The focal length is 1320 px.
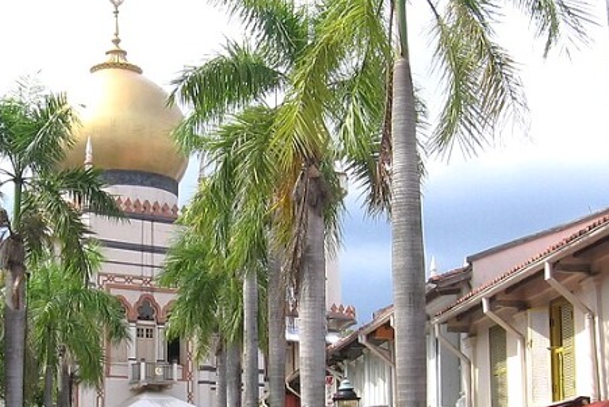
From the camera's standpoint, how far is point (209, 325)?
41.1 m

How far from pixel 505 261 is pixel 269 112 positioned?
6.72 m

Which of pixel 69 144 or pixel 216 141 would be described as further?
pixel 69 144

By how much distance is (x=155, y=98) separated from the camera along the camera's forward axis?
68.2 metres

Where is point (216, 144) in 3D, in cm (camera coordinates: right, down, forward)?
(-162, -109, 2438)

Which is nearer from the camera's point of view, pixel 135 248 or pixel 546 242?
pixel 546 242

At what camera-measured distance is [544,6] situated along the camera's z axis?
16.5m

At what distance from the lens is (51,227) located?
30013 millimetres

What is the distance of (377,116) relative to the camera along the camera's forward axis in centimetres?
1908

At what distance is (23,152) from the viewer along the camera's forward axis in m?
29.1

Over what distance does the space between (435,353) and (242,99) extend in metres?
6.84

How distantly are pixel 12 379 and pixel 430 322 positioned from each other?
988cm

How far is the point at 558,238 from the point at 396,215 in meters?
10.8

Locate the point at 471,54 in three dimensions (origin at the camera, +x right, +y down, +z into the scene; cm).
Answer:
(217, -193, 1763)

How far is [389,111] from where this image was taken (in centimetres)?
1751

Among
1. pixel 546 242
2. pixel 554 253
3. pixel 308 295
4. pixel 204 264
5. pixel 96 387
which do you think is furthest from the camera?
pixel 96 387

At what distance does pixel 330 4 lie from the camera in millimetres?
16788

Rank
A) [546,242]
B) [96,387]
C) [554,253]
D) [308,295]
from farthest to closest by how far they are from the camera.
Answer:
1. [96,387]
2. [546,242]
3. [308,295]
4. [554,253]

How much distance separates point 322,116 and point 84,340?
31742 millimetres

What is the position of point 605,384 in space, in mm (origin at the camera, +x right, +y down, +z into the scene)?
(4105, 2478, 18341)

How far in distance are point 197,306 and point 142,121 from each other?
2745 cm

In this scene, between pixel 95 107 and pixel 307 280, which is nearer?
pixel 307 280

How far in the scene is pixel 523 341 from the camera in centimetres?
2197
